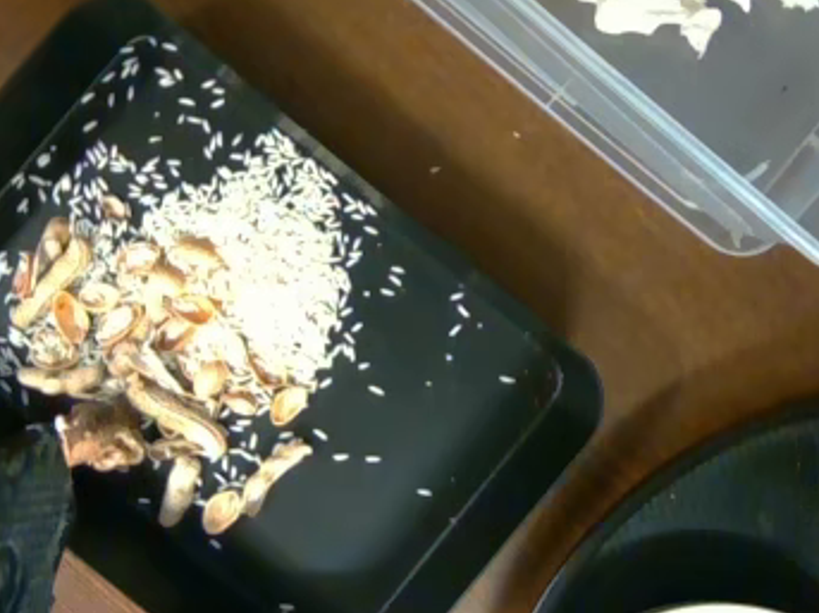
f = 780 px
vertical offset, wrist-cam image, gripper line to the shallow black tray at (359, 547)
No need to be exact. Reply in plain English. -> A correction of 0.22 m down.
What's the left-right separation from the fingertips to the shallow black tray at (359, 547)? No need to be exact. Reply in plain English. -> 0.04 m left, roughly.
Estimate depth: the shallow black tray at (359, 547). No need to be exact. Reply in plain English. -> It's 0.34 m away.
